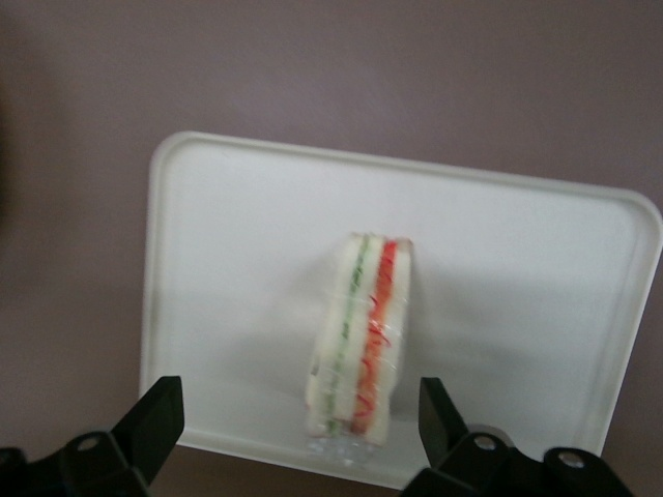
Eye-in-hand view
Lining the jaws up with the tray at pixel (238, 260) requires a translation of six centimetres left and two centimetres up.
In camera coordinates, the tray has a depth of thirty-three centimetres.
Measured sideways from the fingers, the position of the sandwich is three centimetres right.
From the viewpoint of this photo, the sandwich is twenty-six centimetres away.
